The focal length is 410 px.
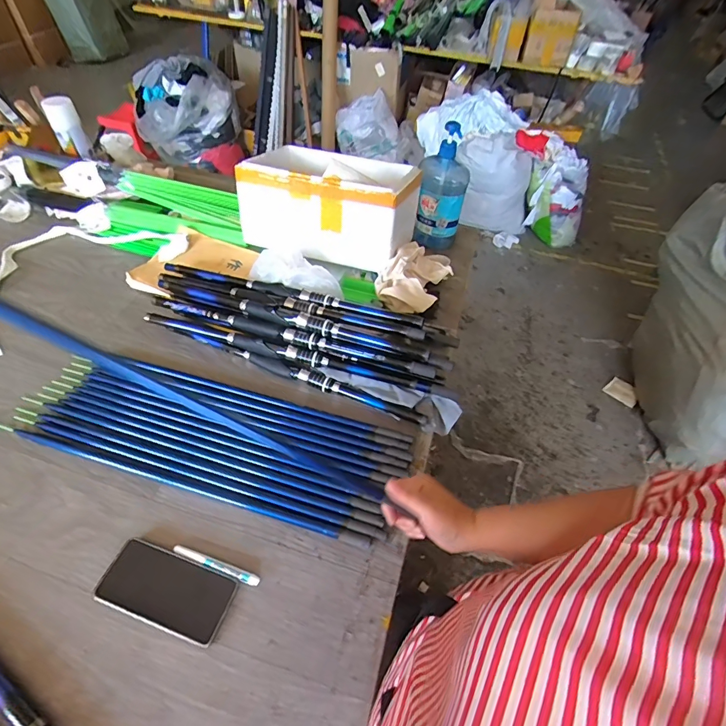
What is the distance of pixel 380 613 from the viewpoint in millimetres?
511

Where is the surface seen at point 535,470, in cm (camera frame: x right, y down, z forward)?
(63.5, 39.7, 151.0)

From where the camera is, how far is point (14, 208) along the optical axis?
3.291 feet

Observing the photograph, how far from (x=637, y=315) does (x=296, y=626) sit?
2378mm

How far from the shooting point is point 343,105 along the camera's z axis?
8.259 feet

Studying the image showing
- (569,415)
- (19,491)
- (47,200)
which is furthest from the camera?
(569,415)

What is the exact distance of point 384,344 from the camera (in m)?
0.66

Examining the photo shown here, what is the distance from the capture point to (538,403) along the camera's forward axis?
5.644 feet

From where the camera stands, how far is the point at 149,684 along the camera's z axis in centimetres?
45.8

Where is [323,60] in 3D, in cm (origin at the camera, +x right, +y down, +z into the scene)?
(-23.2, -176.7, 239.6)

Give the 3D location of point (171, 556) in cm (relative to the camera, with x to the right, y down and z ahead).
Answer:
(-24.7, 25.0, 53.0)

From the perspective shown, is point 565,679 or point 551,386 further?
point 551,386

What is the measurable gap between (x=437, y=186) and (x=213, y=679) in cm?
94.3

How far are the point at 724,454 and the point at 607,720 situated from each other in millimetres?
1702

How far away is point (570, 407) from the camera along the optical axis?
171.7cm

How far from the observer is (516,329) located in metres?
2.04

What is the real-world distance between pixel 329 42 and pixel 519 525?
108.03 inches

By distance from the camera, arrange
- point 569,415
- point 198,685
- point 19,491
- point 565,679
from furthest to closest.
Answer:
1. point 569,415
2. point 19,491
3. point 198,685
4. point 565,679

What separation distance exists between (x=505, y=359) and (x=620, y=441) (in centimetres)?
55.3

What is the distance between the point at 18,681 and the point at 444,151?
3.499 feet

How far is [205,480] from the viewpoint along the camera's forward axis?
59.7cm

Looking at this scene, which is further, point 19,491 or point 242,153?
point 242,153

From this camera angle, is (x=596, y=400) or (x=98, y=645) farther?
(x=596, y=400)
